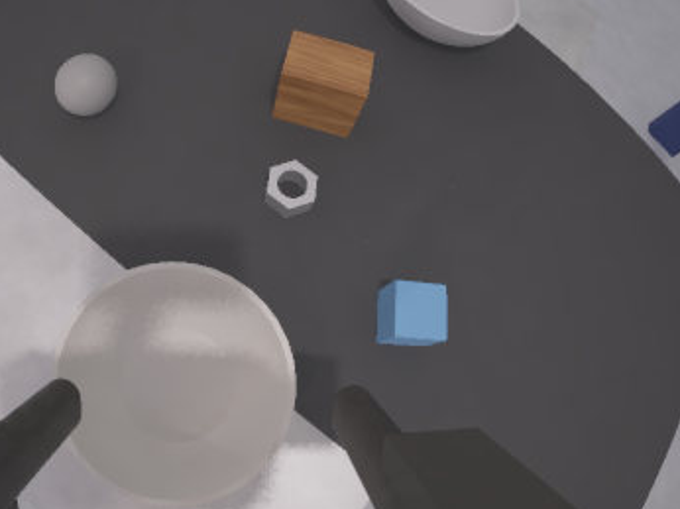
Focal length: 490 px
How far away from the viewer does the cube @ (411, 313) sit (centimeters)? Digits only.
23.9
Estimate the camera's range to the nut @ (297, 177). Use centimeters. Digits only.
26.8
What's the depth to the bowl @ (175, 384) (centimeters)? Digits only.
22.3
